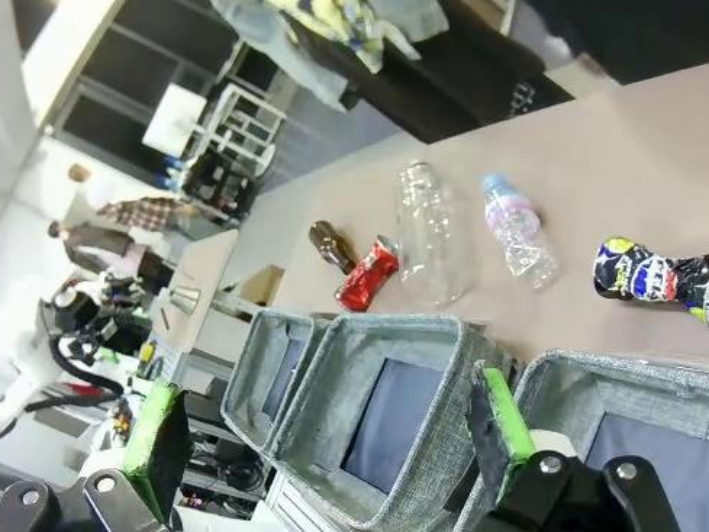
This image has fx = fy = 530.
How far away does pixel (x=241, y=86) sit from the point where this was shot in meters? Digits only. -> 5.39
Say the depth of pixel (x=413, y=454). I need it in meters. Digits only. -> 0.44
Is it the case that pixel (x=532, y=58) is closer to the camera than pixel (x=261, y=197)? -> Yes
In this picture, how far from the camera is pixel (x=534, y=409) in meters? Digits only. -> 0.41
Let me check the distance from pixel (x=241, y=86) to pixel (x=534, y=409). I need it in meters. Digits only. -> 5.56
